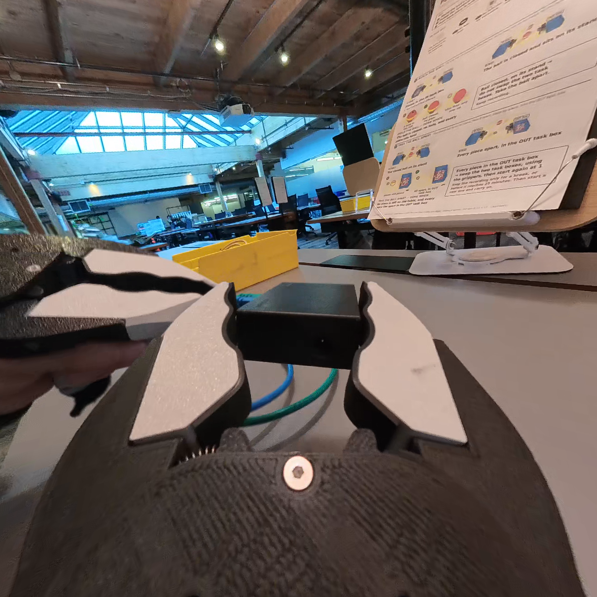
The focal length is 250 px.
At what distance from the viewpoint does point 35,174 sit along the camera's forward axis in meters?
4.940

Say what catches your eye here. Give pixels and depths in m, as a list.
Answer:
- yellow bin [245,258]: 0.595 m
- black switch [297,323]: 0.105 m

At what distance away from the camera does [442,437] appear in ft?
0.198

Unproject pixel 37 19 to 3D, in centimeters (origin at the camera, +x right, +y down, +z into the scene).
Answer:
(-302.4, -323.0, 289.9)

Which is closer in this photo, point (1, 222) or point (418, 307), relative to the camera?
point (418, 307)

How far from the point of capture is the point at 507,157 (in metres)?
0.336

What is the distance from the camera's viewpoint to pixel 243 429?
215 mm

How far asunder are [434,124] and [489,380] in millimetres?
435

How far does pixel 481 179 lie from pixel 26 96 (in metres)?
5.778

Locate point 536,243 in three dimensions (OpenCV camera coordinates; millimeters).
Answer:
(402, -93, 423)

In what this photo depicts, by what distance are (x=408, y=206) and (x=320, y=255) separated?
1.263 ft

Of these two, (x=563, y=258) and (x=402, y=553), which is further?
(x=563, y=258)

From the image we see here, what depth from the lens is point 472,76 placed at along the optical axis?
39.1 cm

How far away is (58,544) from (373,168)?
7.013 feet

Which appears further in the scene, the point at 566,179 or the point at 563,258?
the point at 563,258

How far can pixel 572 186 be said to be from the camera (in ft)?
0.927

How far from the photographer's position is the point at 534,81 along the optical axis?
0.324 m

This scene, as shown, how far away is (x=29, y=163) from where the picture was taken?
4.824 m
